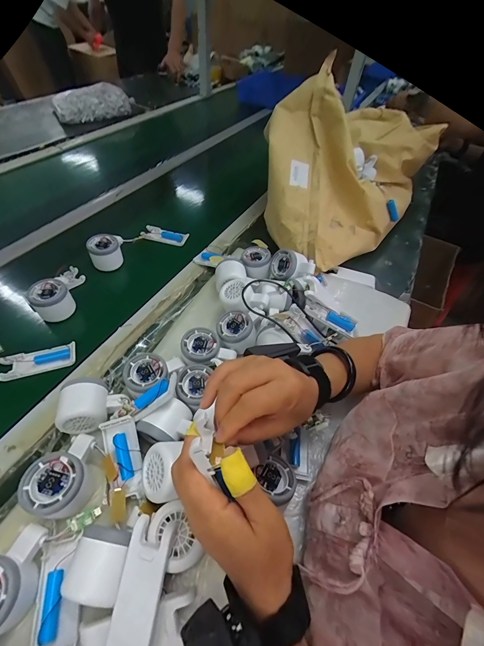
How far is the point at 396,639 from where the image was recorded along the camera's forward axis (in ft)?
0.614

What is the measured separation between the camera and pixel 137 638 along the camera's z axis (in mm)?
241

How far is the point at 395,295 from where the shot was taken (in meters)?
0.606

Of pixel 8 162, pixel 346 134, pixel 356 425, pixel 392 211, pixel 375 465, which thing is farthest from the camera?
pixel 8 162

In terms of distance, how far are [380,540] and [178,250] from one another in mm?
604

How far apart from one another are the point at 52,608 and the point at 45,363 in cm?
29.4

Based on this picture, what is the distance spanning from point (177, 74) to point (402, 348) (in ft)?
5.752

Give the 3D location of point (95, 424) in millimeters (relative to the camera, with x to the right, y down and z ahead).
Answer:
(-192, 133, 375)

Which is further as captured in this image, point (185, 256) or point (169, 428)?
point (185, 256)

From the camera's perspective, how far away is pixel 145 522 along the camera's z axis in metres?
0.279

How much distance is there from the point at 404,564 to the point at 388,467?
7.9cm

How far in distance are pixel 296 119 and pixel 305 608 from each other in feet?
2.472

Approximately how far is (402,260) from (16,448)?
2.693 feet

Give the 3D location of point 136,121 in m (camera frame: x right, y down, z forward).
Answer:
(-0.401, -0.766, 1.091)

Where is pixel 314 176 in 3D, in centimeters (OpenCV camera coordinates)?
(15.0, -30.3, 59.3)

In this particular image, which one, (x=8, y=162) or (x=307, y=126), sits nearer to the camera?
(x=307, y=126)

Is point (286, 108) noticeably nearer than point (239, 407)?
No

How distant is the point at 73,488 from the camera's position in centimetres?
29.8

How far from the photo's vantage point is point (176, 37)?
137.4 centimetres

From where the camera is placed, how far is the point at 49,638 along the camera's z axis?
10.11 inches

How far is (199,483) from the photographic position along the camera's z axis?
21.7cm

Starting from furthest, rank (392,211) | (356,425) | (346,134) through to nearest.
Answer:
(392,211), (346,134), (356,425)

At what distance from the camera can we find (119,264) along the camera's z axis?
0.588 m
